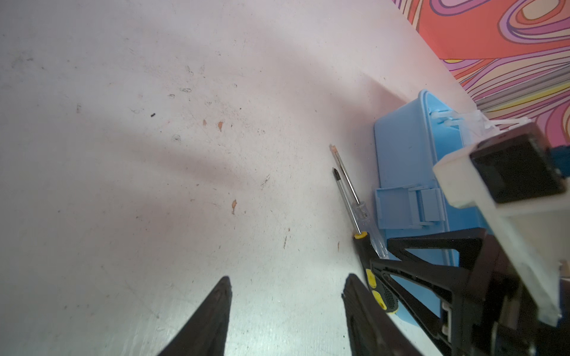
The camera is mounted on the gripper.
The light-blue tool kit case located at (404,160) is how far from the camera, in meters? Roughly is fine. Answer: 0.24 m
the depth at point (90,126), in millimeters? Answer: 122 mm
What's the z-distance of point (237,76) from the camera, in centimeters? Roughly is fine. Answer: 18 cm
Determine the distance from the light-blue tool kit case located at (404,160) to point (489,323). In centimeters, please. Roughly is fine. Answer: 16 cm
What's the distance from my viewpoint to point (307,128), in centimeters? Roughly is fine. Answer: 22 cm
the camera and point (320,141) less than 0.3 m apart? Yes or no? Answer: yes
